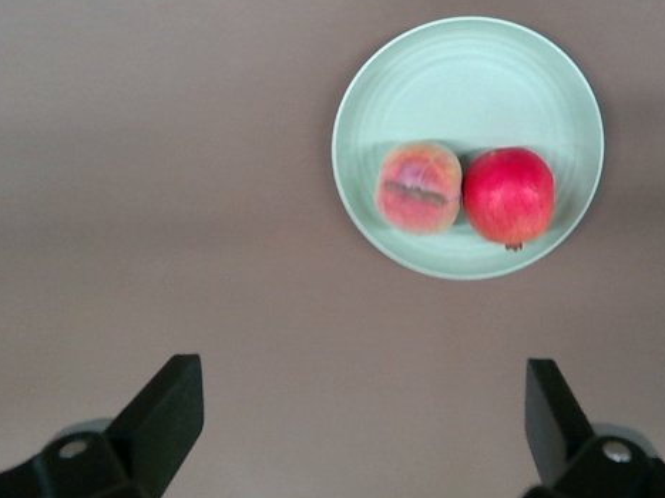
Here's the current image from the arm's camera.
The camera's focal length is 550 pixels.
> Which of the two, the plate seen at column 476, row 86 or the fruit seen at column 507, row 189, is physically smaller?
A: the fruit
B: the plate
A
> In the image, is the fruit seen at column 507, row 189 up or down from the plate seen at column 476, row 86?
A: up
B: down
B
